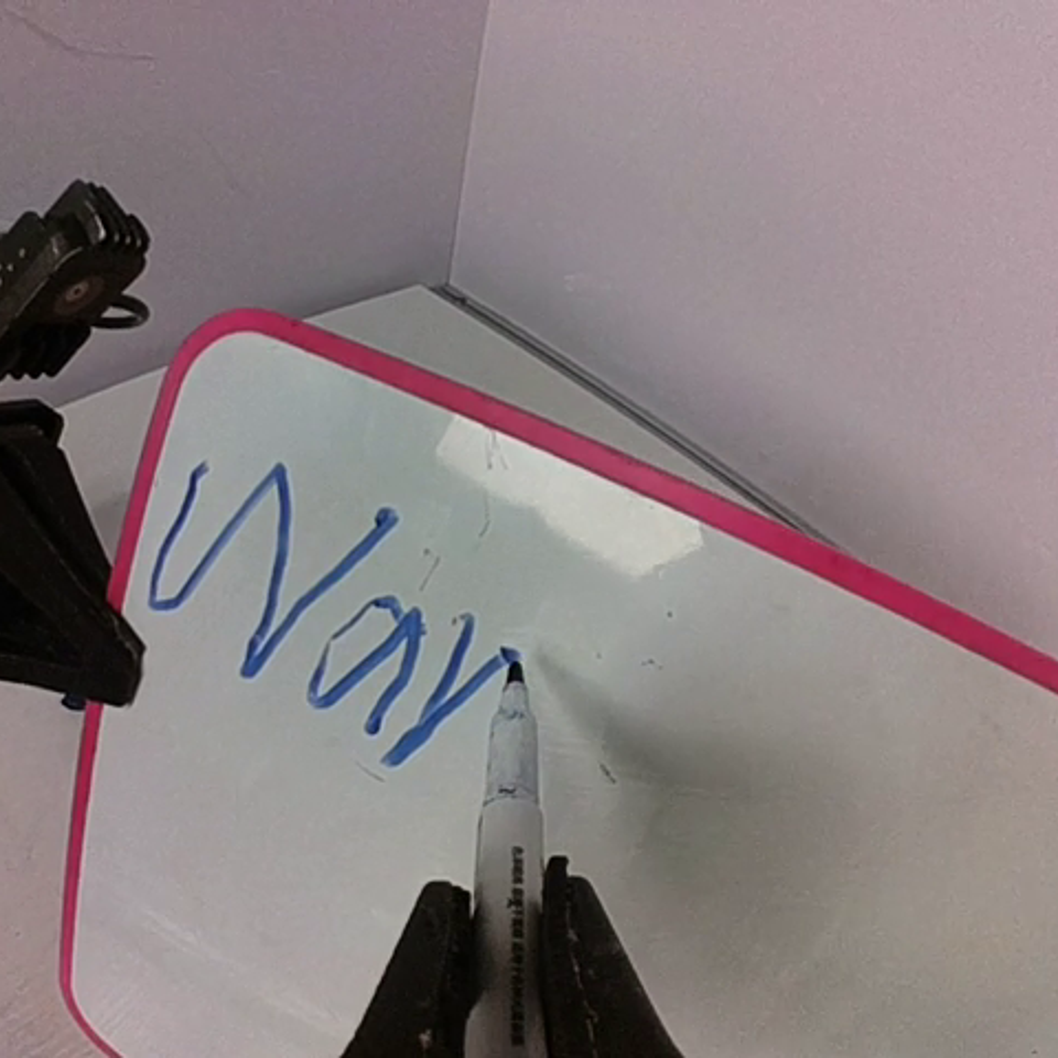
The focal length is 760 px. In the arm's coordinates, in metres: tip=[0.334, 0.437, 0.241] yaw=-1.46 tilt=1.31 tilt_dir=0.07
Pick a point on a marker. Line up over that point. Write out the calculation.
Marker: pixel (505, 1019)
Spot straight below the gripper: (518, 908)
Offset right in the picture ≈ -0.004 m
Offset up in the picture ≈ -0.019 m
Picture right, in the arm's axes = (cos(yaw), sin(yaw)) = (cos(-1.46), sin(-1.46)) = (0.111, -0.994)
Picture up, in the arm's axes = (-sin(yaw), cos(yaw)) = (0.994, 0.111)
Move = offset right × picture right + offset up × picture up = -0.004 × (0.111, -0.994) + (-0.019) × (0.994, 0.111) = (-0.019, 0.002) m
New position = tip + move = (0.334, 0.437) + (-0.019, 0.002) = (0.315, 0.439) m
Distance to move = √((-0.019)² + 0.002²) = 0.019 m
Lined up before moving (within 0.02 m)? 0.019 < 0.02, so yes
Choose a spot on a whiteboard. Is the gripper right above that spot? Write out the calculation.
Whiteboard: pixel (849, 821)
Spot straight below the gripper: (518, 908)
Offset right in the picture ≈ 0.072 m
Offset up in the picture ≈ 0.025 m
Picture right, in the arm's axes = (cos(yaw), sin(yaw)) = (cos(-1.46), sin(-1.46)) = (0.111, -0.994)
Picture up, in the arm's axes = (-sin(yaw), cos(yaw)) = (0.994, 0.111)
Move = offset right × picture right + offset up × picture up = 0.072 × (0.111, -0.994) + 0.025 × (0.994, 0.111) = (0.033, -0.069) m
New position = tip + move = (0.334, 0.437) + (0.033, -0.069) = (0.367, 0.368) m
Distance to move = √(0.033² + (-0.069)²) = 0.076 m
Lined up (within 0.02 m)? 0.076 ≥ 0.02, so no
